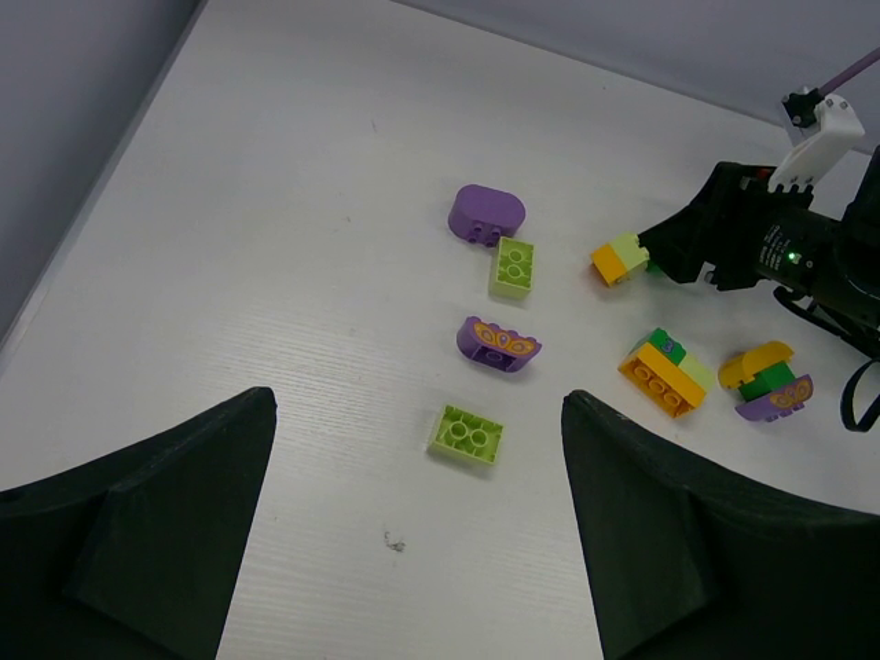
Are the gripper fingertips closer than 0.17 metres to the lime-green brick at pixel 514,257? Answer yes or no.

no

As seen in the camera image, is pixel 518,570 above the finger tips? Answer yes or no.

no

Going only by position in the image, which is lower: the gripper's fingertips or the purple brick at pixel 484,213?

the gripper's fingertips

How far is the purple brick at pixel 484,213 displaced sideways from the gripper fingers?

right by 0.047 metres

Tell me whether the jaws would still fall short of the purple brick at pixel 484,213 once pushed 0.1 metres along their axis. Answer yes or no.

yes

